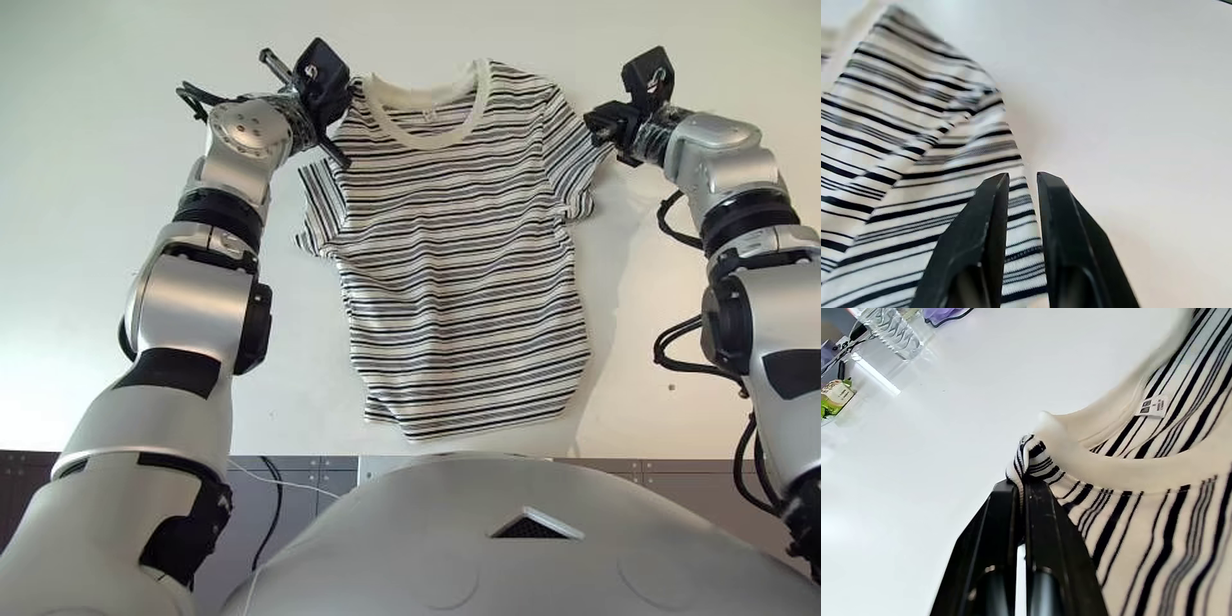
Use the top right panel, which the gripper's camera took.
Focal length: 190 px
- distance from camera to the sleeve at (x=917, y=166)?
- 158 millimetres
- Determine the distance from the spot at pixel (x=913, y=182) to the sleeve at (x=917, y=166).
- 13 millimetres
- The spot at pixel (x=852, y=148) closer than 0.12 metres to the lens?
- no
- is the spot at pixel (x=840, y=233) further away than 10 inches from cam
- no
